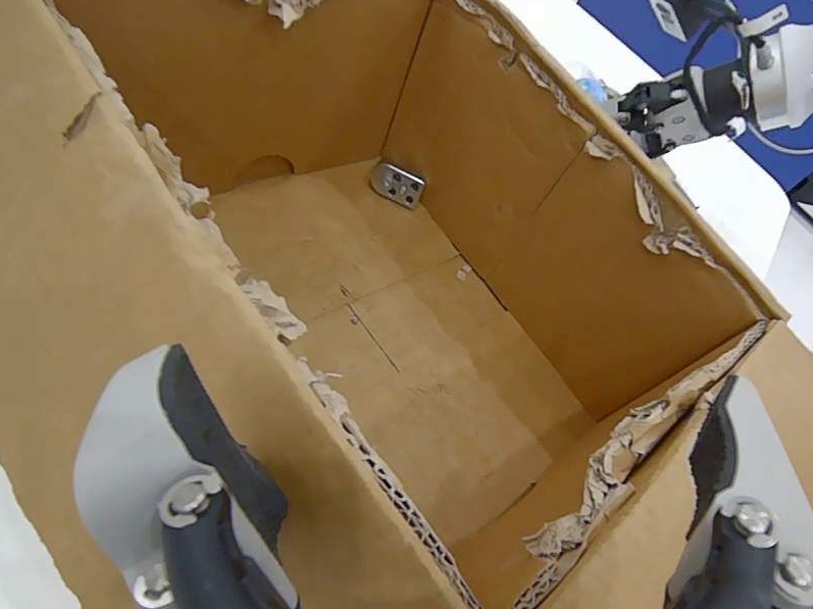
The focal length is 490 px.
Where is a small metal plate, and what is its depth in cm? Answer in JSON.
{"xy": [397, 186], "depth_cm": 40.5}
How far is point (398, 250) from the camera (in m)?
0.388
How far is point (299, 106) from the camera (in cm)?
33.3
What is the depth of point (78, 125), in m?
0.154
